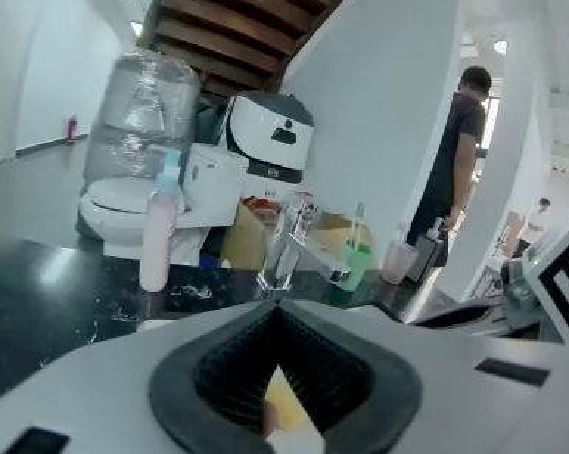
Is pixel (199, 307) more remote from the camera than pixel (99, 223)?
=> No
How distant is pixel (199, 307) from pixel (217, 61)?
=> Pixel (217, 61) and pixel (199, 307) are 232.4cm apart.
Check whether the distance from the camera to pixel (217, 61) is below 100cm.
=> No
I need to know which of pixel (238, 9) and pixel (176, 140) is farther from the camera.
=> Ranking pixel (238, 9) and pixel (176, 140) by depth, the farther comes out as pixel (238, 9).
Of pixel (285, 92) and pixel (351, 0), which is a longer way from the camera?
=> Of pixel (285, 92) and pixel (351, 0), the camera is farther from pixel (285, 92).
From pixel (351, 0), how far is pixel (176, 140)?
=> Pixel (351, 0) and pixel (176, 140) sit about 173.8cm from each other.
